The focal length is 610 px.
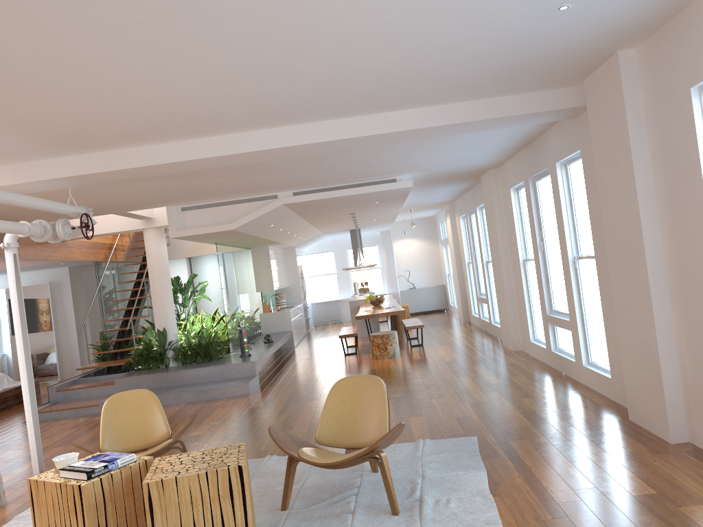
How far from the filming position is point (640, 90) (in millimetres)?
4300

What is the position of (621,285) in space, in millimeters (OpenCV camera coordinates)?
(2117, 169, 4772)

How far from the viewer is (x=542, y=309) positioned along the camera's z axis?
7607 mm

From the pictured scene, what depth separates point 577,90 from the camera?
202 inches

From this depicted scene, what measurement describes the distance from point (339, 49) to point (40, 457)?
460cm

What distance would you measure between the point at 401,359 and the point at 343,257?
29.1 ft

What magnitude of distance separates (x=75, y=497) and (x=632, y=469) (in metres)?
3.40

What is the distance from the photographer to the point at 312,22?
10.3ft

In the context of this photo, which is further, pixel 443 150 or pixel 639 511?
pixel 443 150

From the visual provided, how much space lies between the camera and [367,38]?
11.3ft

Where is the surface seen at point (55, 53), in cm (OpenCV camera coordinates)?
(-151, -107, 310)

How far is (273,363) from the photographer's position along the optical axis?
1110 cm

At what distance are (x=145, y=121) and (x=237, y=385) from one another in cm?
464

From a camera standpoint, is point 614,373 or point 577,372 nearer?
point 614,373

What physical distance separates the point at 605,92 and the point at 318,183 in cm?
424

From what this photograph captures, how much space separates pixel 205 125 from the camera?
15.9 feet

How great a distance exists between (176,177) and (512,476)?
4.38 meters

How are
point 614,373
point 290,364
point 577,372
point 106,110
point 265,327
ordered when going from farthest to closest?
point 265,327
point 290,364
point 577,372
point 614,373
point 106,110

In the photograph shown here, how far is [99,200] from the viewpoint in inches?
283

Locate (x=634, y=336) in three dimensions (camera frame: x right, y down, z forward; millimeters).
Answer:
(2165, 559, 4655)

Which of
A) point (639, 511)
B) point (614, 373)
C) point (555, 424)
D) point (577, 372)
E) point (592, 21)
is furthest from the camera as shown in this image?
point (577, 372)

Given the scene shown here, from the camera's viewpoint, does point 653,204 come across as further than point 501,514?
Yes

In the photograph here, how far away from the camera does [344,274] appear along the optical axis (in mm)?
18277
